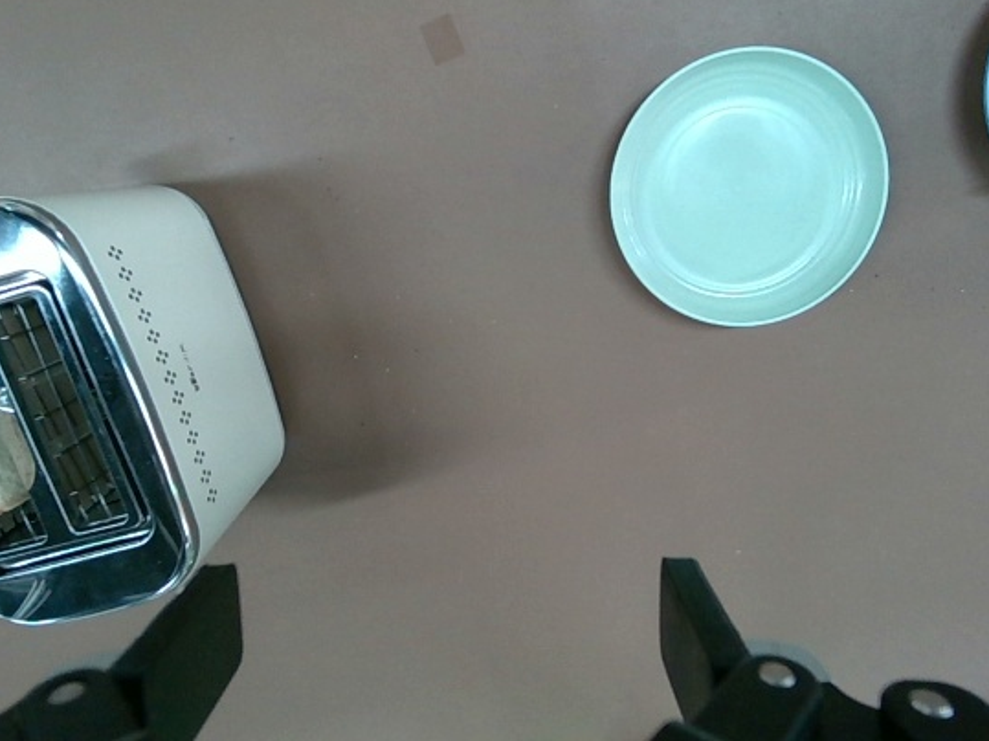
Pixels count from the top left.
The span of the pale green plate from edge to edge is 20.0 centimeters.
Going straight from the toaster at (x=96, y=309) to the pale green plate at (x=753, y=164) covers 44.0 centimeters.
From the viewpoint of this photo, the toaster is 38.2 centimeters away.
